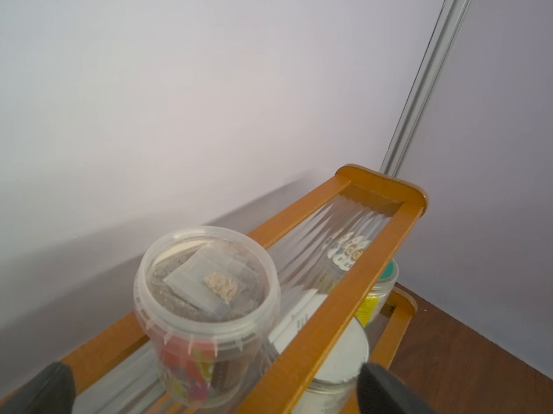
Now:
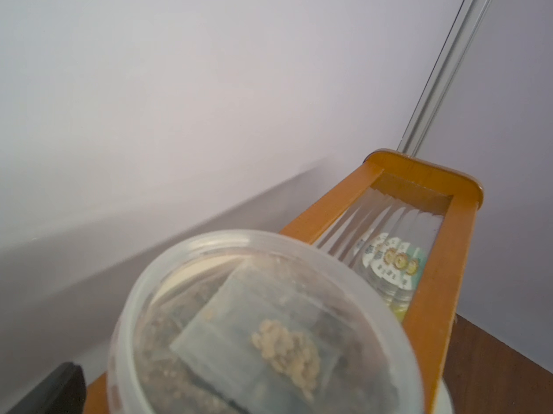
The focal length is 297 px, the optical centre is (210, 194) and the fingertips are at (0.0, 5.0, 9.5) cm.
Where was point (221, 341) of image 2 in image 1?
[188, 279]
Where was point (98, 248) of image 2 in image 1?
[118, 246]
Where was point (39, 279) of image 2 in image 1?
[77, 267]
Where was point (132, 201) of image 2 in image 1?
[143, 210]
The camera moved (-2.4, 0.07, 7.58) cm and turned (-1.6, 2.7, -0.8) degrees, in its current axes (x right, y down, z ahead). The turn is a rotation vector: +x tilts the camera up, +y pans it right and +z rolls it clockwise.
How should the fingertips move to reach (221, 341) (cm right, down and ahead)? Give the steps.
Same point in image 1: (188, 279)
Lens distortion: small
With the camera's turn undone = (188, 279) rotated by (1.6, -2.7, 0.8) degrees = (173, 270)
Shift in y = 270 - 341 = -71 px
Pixels from centre = 270 - 194 = 76 px
Depth = (focal length × move down - pixels from centre × move ahead) / shift = (297 × 0.07 - 76 × 7.58) / (-71) = (20.79 - 576.08) / (-71) = -555.29 / (-71) = 7.8 cm
Right of the camera ≈ 0.3 cm
Down from the camera ≈ 3.6 cm
From the fingertips = (right, down, depth) - fingertips = (0.3, 3.6, 7.8) - (0.0, 5.0, 9.5) = (0.3, -1.4, -1.7) cm
Between the fingers? no
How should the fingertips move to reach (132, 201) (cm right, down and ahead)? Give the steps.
Same point in image 1: (143, 210)
Lens distortion: small
With the camera's turn undone = (143, 210) rotated by (1.6, -2.7, 0.8) degrees = (128, 201)
Shift in x = 128 - 132 = -4 px, too small to triangulate
Depth by eye ≈ 24.2 cm
Right of the camera = (x - centre x) × depth / focal length = (132 - 210) × 24.2 / 297 = -6.4 cm
Down from the camera = (y - centre y) × depth / focal length = (201 - 194) × 24.2 / 297 = 0.6 cm
From the fingertips = (right, down, depth) - fingertips = (-6.4, 0.6, 24.2) - (0.0, 5.0, 9.5) = (-6.4, -4.4, 14.7) cm
Between the fingers? no
